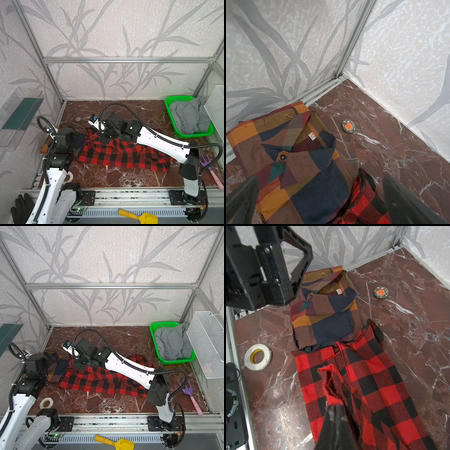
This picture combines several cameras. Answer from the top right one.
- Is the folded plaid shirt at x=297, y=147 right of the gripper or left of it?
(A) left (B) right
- A
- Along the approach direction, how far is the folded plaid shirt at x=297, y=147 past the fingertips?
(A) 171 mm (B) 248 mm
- A
